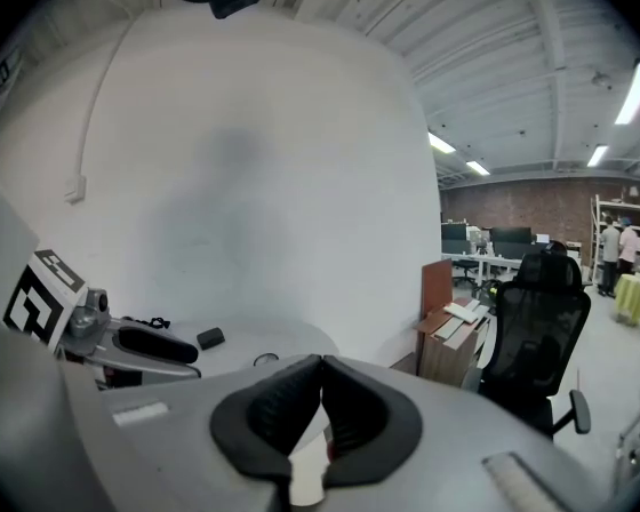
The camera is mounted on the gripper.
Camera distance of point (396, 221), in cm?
95.0 centimetres

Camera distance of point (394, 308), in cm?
99.9 centimetres

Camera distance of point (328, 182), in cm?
74.6 centimetres

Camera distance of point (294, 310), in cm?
71.2 centimetres

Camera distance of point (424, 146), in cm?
107.8 centimetres

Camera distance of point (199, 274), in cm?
54.5 centimetres

